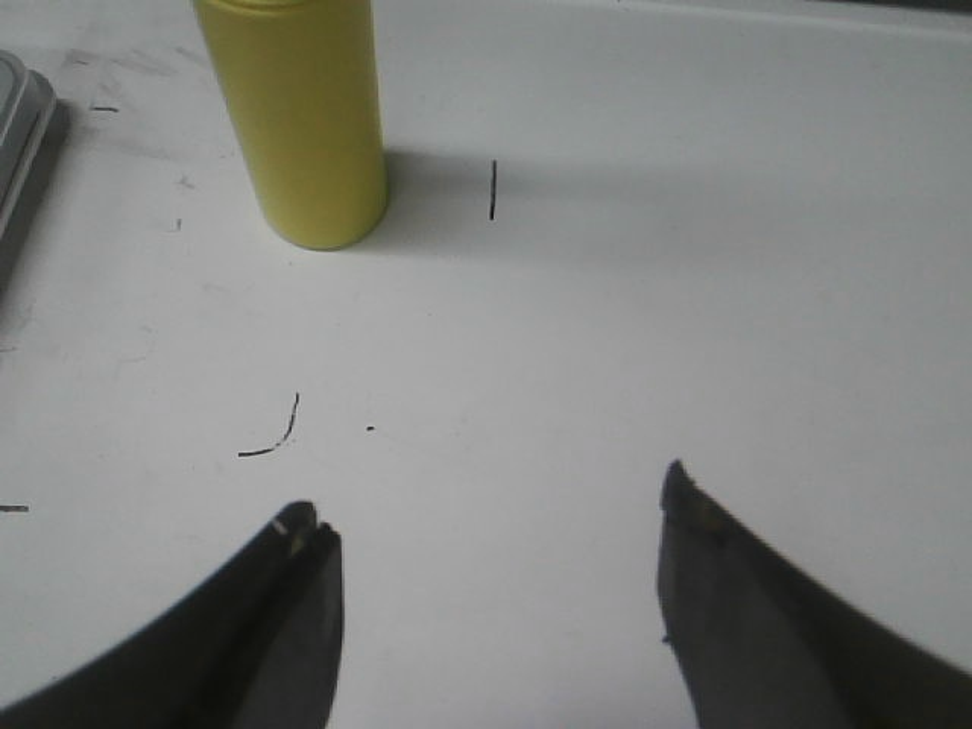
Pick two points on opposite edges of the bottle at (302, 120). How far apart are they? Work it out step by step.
Physical size ≈ 5.9 cm
Edge pixels: (234, 127), (378, 114)
Apparent size = √((378 − 234)² + (127 − 114)²) = 145 px
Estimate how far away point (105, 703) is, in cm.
6.5
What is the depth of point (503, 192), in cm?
39.5
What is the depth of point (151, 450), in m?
0.321
